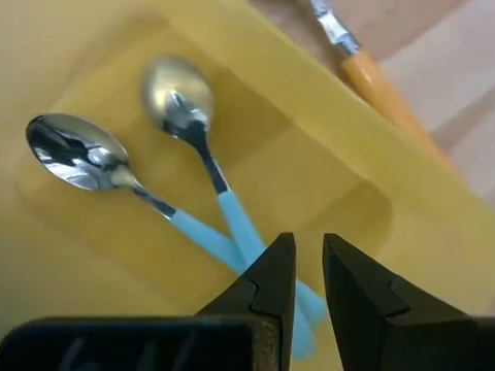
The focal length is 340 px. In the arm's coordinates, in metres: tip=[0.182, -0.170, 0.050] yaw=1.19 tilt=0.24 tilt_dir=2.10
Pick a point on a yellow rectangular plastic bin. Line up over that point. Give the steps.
Yellow rectangular plastic bin: at (62, 250)
Going straight down, the gripper lands at: (282, 206)
Error right in the image ≈ -0.108 m
Error up in the image ≈ -0.019 m
Image right, in the arm's axes = (cos(yaw), sin(yaw)) = (cos(1.19), sin(1.19)) = (0.372, 0.928)
Image up, in the arm's axes = (-sin(yaw), cos(yaw)) = (-0.928, 0.372)
Move = error right × image right + error up × image up = -0.108 × (0.372, 0.928) + (-0.019) × (-0.928, 0.372) = (-0.023, -0.107) m
Goal = tip + move = (0.182, -0.170) + (-0.023, -0.107) = (0.159, -0.277) m
Length of the move = √((-0.023)² + (-0.107)²) = 0.109 m
Lined up to begin with (within 0.02 m)? 0.109 ≥ 0.02, so no
